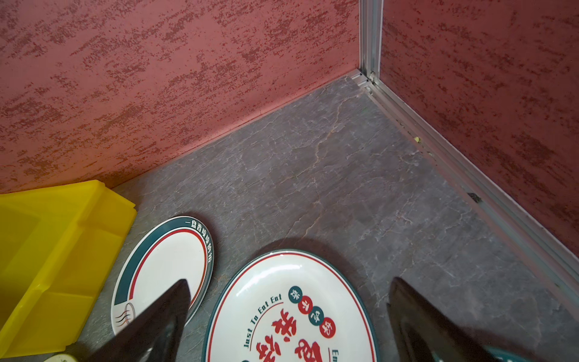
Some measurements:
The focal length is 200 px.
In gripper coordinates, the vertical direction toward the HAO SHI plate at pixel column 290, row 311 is down.
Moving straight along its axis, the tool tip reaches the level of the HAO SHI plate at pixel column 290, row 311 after 10 cm.
